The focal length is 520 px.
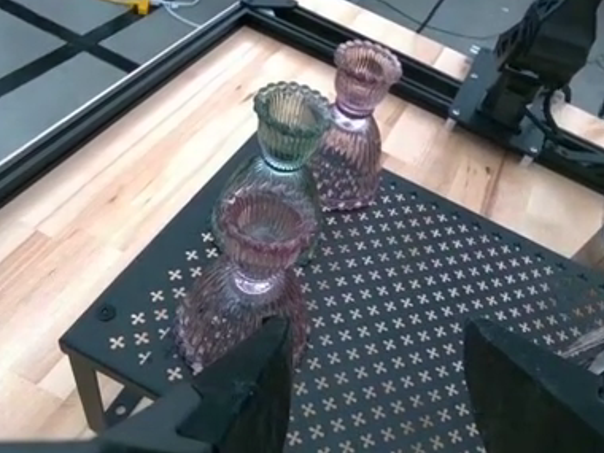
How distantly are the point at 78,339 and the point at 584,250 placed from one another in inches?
17.99

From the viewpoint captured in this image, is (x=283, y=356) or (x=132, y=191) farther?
(x=132, y=191)

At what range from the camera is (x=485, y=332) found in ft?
0.31

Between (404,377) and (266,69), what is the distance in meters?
0.50

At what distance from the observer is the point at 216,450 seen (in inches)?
2.27

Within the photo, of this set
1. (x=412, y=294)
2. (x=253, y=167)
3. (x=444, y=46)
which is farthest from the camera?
(x=444, y=46)

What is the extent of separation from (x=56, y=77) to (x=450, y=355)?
1985mm

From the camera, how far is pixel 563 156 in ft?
2.09

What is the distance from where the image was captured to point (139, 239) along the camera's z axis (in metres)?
0.46

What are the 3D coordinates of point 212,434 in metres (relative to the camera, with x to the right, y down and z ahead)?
(-0.010, 0.024, 0.060)

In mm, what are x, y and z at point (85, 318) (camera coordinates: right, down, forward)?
(-106, 45, 256)

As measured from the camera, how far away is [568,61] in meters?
0.55

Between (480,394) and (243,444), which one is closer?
(243,444)

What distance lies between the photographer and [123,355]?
0.25m

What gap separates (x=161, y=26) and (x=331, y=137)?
221.2cm

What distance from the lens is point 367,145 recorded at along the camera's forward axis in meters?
0.32

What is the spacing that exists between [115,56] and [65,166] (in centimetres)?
175.2

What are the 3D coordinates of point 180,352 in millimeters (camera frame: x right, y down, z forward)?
(-59, 62, 253)

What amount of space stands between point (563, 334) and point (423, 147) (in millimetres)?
365

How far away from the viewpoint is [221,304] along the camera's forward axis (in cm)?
22.6

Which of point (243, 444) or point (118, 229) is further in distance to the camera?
point (118, 229)

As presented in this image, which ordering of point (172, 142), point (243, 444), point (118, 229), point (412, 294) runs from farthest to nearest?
point (172, 142) > point (118, 229) > point (412, 294) > point (243, 444)

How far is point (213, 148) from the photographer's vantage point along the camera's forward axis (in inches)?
21.79
